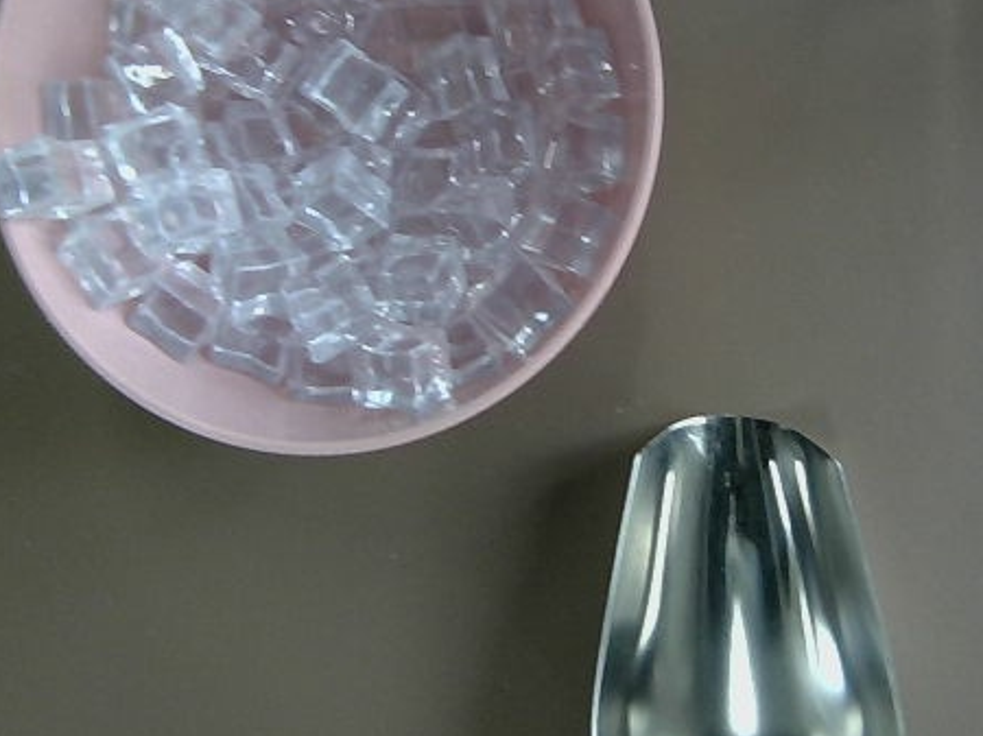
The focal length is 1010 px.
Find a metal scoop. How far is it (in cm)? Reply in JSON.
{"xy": [743, 675], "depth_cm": 33.1}
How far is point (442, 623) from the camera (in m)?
0.37
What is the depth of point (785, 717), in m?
0.33
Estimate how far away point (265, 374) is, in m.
0.30
